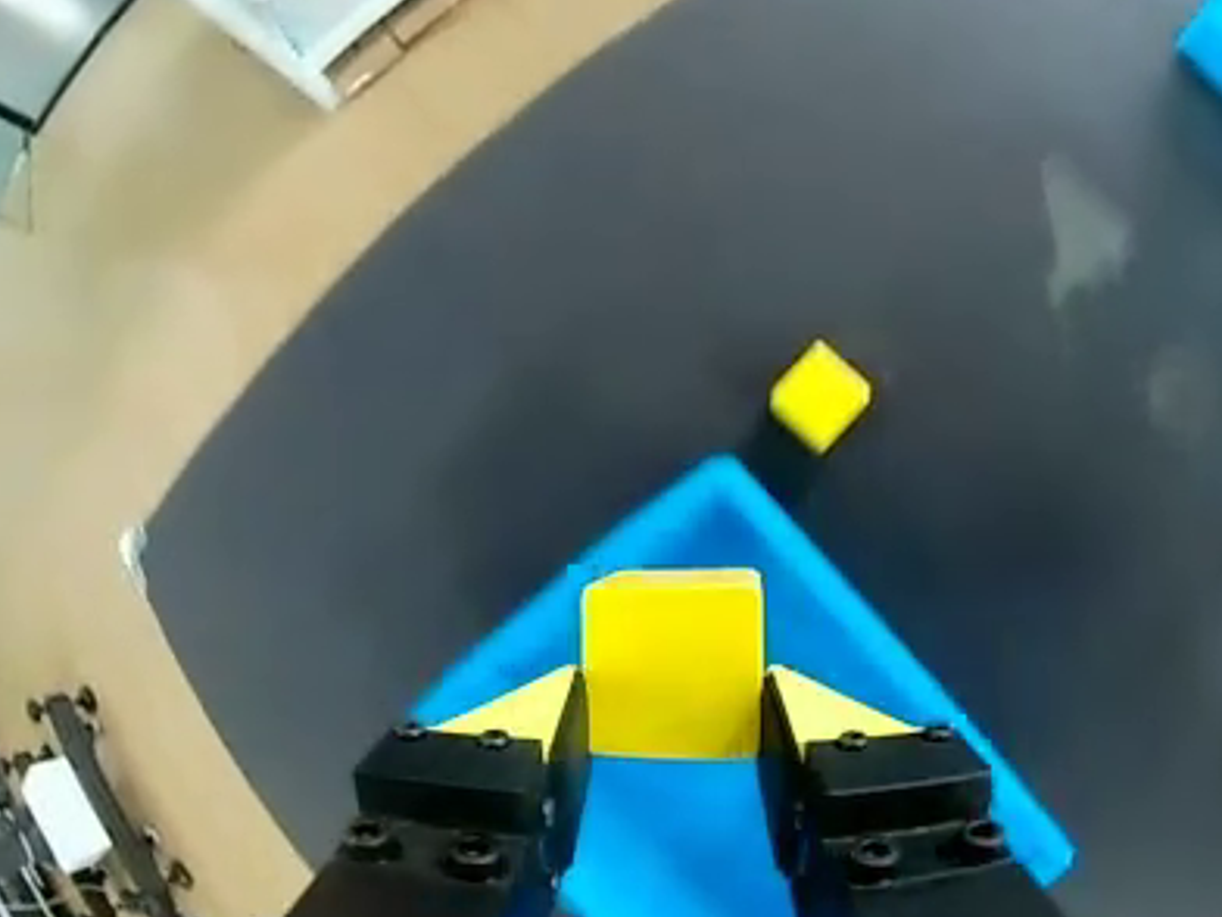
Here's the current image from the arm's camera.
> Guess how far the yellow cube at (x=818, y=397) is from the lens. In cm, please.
26.4
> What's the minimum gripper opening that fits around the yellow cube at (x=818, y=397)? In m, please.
0.033
